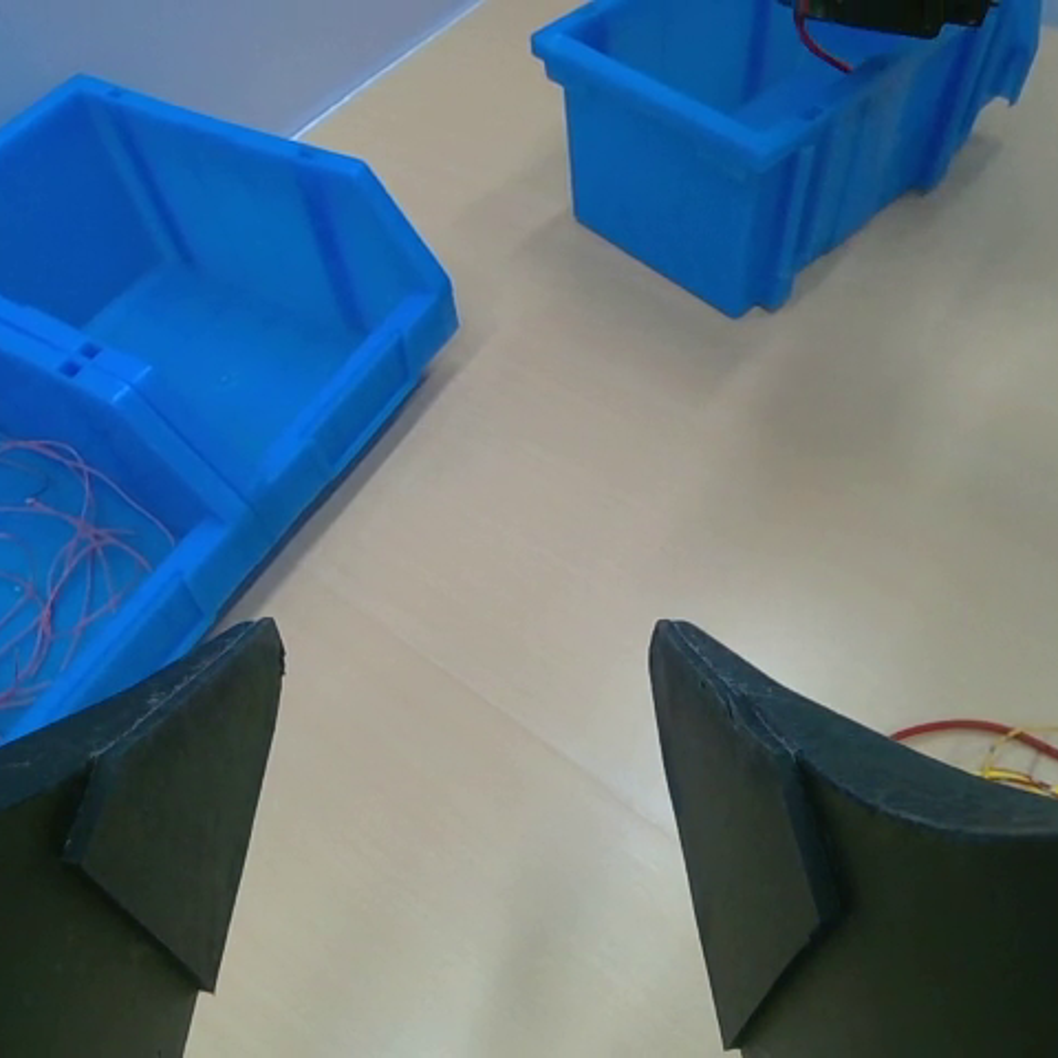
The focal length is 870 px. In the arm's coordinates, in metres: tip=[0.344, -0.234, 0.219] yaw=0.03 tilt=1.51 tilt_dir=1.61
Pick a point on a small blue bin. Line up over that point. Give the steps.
Small blue bin: at (234, 270)
Spot straight below the gripper: (560, 907)
Gap right in the image ≈ -0.173 m
Gap up in the image ≈ 0.349 m
Image right, in the arm's axes = (cos(yaw), sin(yaw)) = (cos(0.03), sin(0.03)) = (1.000, 0.030)
Image up, in the arm's axes = (-sin(yaw), cos(yaw)) = (-0.030, 1.000)
Move = gap right * image right + gap up * image up = -0.173 * (1.000, 0.030) + 0.349 * (-0.030, 1.000) = (-0.183, 0.344) m
New position = tip + move = (0.344, -0.234) + (-0.183, 0.344) = (0.161, 0.110) m
Distance to move = sqrt((-0.183)^2 + 0.344^2) = 0.390 m
Lined up before the move (within 0.02 m)? 0.390 >= 0.02, so no
